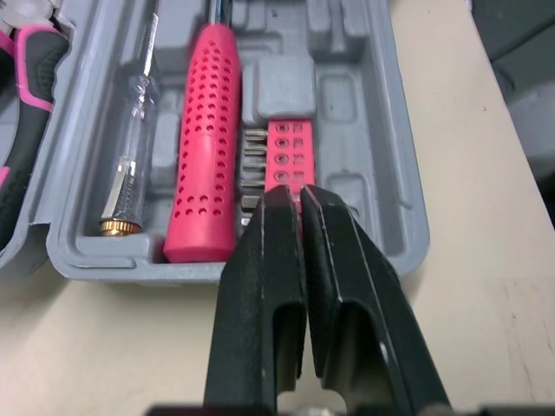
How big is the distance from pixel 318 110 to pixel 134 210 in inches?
3.16

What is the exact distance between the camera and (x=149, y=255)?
0.108 meters

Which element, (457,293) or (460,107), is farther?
(460,107)

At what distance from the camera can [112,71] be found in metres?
0.142

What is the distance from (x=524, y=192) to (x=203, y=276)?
121mm

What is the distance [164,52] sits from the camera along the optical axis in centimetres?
14.5

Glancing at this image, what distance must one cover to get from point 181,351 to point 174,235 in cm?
4.1

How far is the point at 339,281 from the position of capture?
0.201ft

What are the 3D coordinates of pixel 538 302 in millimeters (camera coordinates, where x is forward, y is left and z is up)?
(112, -87, -32)

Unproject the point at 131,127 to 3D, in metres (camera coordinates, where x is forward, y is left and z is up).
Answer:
(0.132, 0.057, 0.031)

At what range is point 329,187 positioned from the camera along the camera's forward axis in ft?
0.420

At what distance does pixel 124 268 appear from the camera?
0.106m

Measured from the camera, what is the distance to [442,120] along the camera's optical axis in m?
0.143

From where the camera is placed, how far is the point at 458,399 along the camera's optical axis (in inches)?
4.07

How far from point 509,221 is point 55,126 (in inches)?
6.78

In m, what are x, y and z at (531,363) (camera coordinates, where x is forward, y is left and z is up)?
(0.106, -0.080, -0.049)

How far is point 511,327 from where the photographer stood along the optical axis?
0.110 metres

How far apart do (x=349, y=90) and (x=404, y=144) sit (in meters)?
0.039

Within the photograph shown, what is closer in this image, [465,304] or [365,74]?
[465,304]

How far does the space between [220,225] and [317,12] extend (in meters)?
0.109

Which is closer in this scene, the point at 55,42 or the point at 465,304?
the point at 465,304
